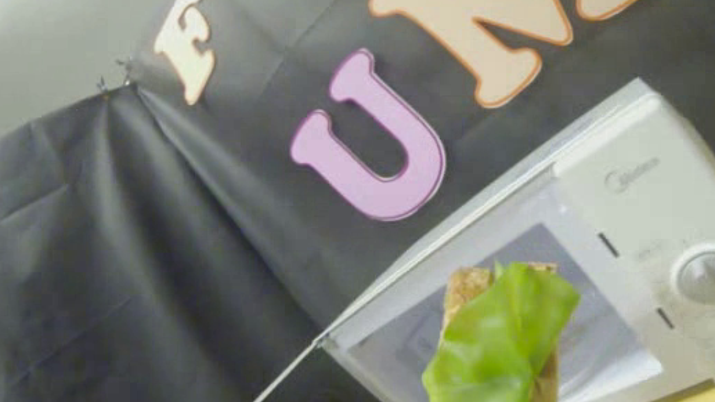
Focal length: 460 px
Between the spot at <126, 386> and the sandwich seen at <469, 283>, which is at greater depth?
The spot at <126, 386>
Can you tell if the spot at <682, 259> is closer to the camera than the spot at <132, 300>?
Yes
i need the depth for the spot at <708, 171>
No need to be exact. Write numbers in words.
Nineteen centimetres
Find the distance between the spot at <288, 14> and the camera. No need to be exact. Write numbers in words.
Seventy-nine centimetres
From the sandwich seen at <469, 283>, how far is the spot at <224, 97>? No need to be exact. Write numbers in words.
Ninety-four centimetres
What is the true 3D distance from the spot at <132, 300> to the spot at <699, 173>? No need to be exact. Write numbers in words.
Ninety-six centimetres
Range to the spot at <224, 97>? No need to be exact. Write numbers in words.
Ninety-five centimetres
